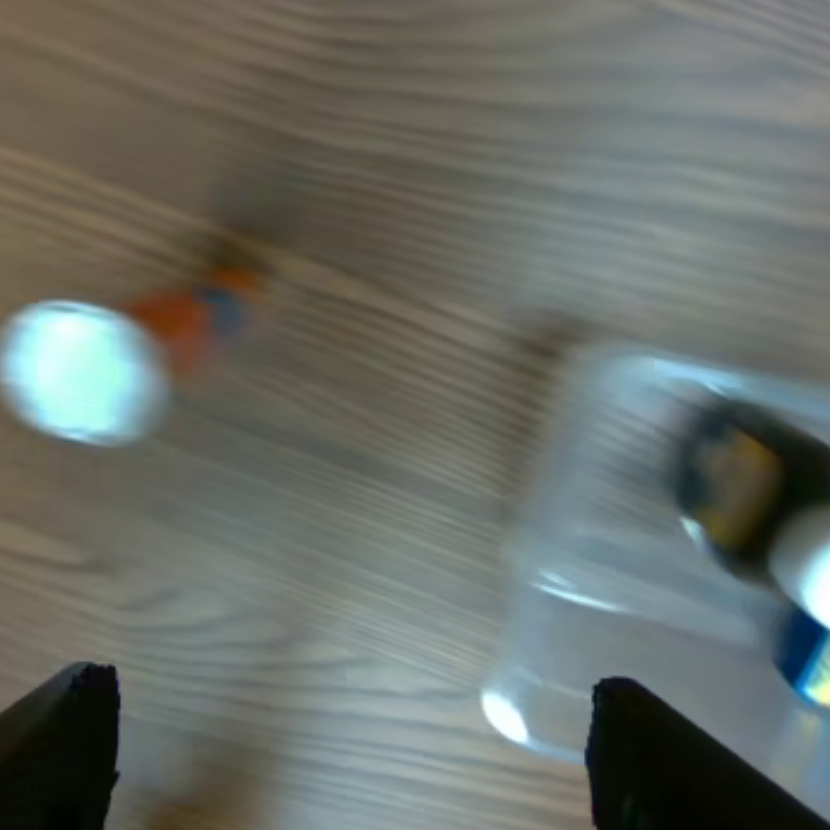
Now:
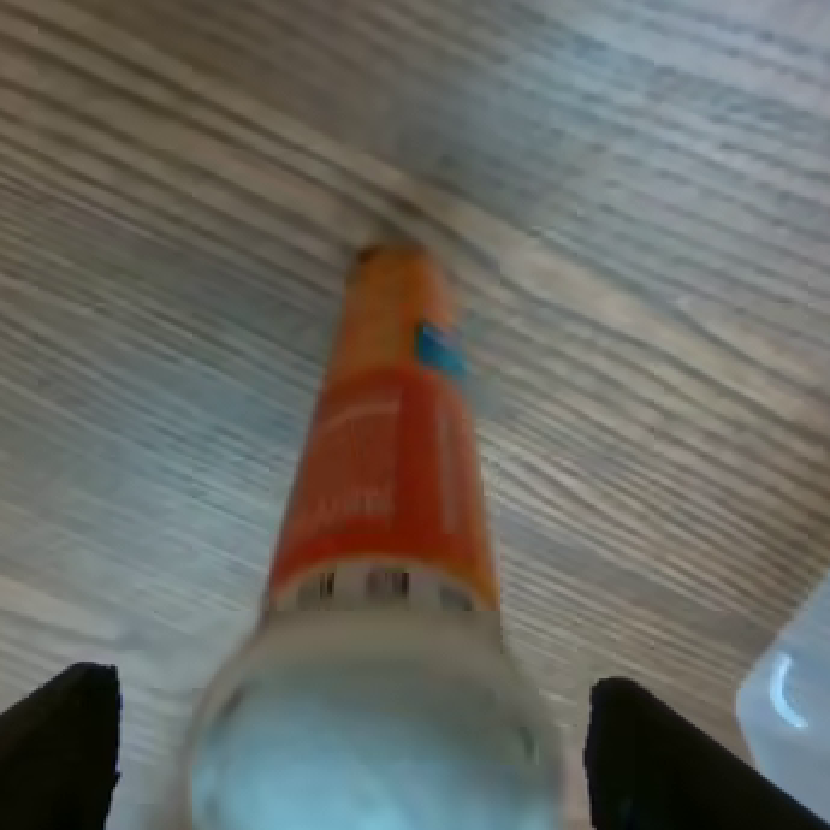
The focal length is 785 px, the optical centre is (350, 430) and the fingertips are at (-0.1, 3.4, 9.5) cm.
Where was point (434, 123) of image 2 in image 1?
[227, 194]
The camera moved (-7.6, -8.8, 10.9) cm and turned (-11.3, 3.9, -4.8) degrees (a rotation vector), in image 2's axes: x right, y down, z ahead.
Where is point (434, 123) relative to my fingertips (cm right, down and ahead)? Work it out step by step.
In image 1: (227, 194)
Lens distortion: small
Without the rotation = (227, 194) rotated by (11.3, -3.9, 4.8) degrees = (188, -6)
Disparity in x = 188 − 434 = -246 px
Pixels from centre = 188 − 350 = -162 px
Depth = (focal length × move right − pixels from centre × move ahead) ÷ disparity = (785 × (-7.6) − (-162) × 10.9) ÷ (-246) = (-5966 − (-1765.8)) ÷ (-246) = -4200.2 ÷ (-246) = 17.1 cm
Right of the camera = (x − centre x) × depth ÷ focal length = (434 − 350) × 17.1 ÷ 785 = 1.8 cm
Down from the camera = (y − centre y) × depth ÷ focal length = (123 − 430) × 17.1 ÷ 785 = -6.7 cm
Offset = (right, down, depth) − fingertips = (1.8, -6.7, 17.1) − (-0.1, 3.4, 9.5) = (1.9, -10.1, 7.6) cm
Is that point where the fingertips would close? no
